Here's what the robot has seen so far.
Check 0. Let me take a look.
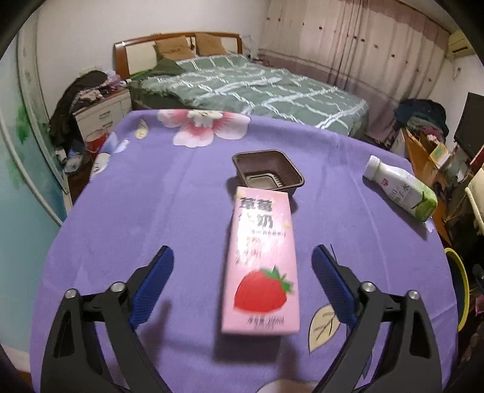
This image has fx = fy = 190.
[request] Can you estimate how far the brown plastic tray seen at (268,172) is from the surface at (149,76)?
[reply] 169.2 centimeters
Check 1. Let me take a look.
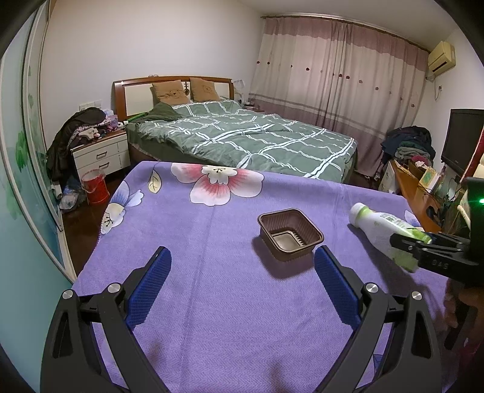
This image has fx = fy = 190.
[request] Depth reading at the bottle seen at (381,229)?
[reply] 20.6 centimeters
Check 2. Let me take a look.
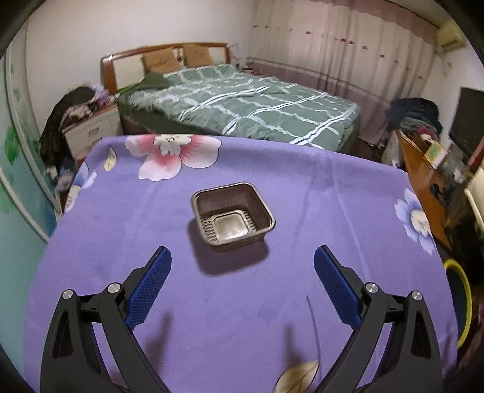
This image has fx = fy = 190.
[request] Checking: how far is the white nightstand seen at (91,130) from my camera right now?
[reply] 117.5 centimeters
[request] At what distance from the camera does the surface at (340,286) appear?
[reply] 7.1 centimeters
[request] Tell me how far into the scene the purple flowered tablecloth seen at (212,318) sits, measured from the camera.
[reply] 12.8 centimeters
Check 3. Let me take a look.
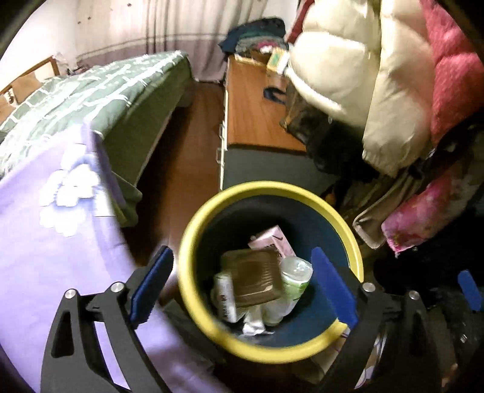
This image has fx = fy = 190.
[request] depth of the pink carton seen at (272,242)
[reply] 28.0 centimeters
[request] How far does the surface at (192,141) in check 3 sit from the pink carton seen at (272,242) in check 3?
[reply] 136.2 centimeters
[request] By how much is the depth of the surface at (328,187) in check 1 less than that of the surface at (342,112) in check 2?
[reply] 85.2 centimeters
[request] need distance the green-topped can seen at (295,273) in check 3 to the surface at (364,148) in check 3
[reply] 19.5 centimeters
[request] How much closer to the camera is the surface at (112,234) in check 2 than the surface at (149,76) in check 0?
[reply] 108.3 centimeters
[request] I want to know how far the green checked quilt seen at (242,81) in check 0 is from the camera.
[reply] 114.4 centimeters
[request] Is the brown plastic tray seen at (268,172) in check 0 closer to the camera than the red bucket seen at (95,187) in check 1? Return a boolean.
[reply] true
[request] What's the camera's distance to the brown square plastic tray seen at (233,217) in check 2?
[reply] 20.4 centimeters
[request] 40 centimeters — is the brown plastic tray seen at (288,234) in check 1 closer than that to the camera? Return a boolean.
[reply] true
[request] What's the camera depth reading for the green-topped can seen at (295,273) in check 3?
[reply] 22.8 centimeters
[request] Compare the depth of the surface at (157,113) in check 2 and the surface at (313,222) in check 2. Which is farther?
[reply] the surface at (157,113) in check 2
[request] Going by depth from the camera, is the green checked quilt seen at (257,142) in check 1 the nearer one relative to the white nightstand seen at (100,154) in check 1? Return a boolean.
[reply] true
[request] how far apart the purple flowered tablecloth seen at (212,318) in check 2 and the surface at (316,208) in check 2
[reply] 17.3 centimeters
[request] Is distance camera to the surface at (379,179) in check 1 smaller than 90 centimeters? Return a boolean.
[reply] false
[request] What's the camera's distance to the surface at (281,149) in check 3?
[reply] 53.8 centimeters
